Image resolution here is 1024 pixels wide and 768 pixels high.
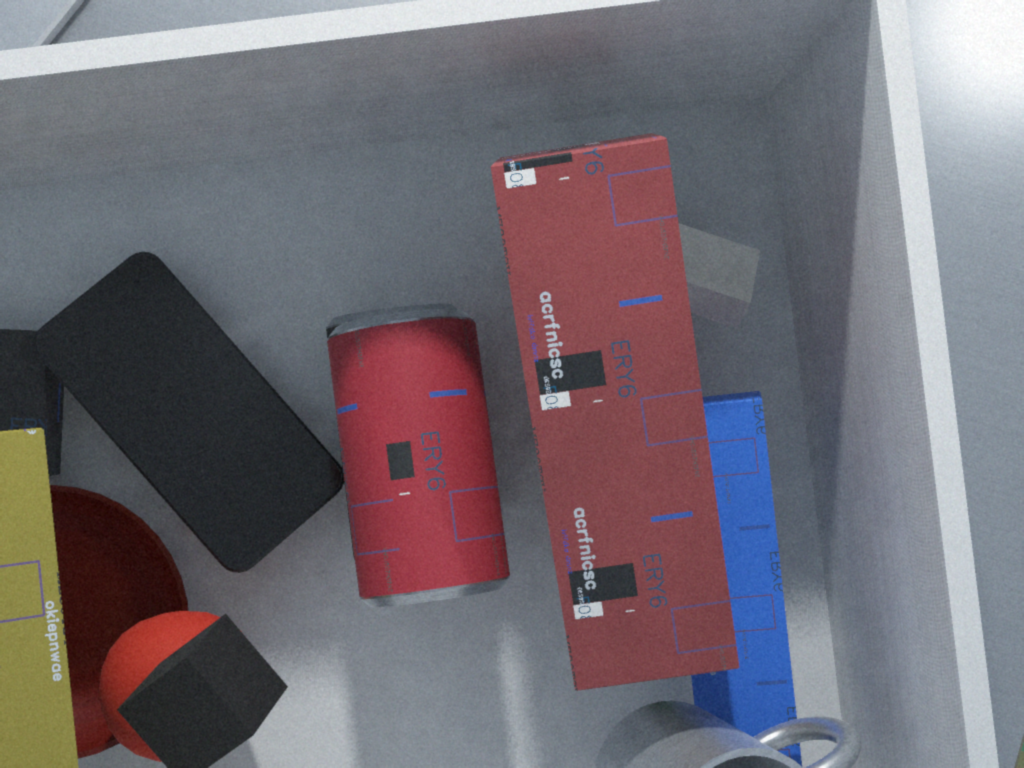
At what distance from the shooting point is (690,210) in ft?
2.392

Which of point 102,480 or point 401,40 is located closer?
point 401,40

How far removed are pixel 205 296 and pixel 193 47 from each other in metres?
0.234

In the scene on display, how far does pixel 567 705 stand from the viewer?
728 millimetres

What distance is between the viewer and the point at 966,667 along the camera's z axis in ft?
1.678

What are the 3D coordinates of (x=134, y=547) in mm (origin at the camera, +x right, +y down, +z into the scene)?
(-190, 82, 717)

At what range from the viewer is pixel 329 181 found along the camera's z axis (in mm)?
729

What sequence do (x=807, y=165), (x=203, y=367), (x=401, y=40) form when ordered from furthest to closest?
(x=203, y=367)
(x=807, y=165)
(x=401, y=40)

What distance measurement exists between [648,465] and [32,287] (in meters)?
0.355

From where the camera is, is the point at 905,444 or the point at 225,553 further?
the point at 225,553

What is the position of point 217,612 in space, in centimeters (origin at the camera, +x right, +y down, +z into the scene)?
(-15.1, 11.7, 72.8)

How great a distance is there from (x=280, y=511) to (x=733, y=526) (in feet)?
0.725

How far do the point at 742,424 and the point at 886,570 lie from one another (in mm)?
88

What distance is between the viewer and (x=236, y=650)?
23.90 inches

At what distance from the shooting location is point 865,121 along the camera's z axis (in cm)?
54.7

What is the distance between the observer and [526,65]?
0.591m

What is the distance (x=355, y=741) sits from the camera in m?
0.728
